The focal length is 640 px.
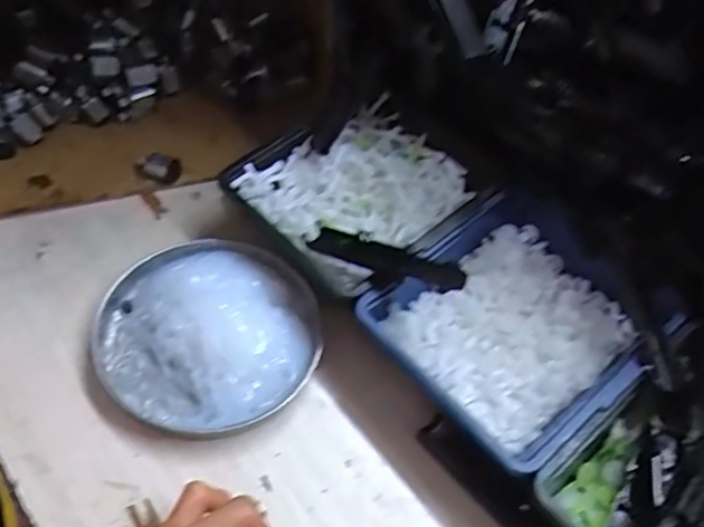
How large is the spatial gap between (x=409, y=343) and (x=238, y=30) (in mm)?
321

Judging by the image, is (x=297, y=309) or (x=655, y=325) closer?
(x=655, y=325)

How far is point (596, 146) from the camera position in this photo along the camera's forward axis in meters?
0.439

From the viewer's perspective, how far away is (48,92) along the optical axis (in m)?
0.531

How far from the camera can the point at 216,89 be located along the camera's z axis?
0.570 meters

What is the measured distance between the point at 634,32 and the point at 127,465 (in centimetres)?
41.4

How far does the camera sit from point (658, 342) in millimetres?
396

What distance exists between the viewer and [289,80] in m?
0.575

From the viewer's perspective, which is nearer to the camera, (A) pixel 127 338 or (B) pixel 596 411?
(B) pixel 596 411

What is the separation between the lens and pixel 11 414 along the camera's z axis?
1.307ft

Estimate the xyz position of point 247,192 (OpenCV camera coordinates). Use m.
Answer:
(-0.076, -0.051, 0.465)

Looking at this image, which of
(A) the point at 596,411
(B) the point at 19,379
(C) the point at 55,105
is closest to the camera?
(A) the point at 596,411

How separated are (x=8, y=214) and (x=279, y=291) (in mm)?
221

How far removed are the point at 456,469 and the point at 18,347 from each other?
298 mm

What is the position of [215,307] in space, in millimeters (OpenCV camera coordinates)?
(-91, 29, 427)

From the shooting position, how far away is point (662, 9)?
1.348 feet

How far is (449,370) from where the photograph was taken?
407 millimetres

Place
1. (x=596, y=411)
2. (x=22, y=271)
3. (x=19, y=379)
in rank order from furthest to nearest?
(x=22, y=271), (x=19, y=379), (x=596, y=411)

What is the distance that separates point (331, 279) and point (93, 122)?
263mm

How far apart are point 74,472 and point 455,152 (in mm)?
338

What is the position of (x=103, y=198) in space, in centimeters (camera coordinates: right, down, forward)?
(-19.7, -5.2, 51.0)

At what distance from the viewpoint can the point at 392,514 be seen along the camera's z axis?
0.390 meters
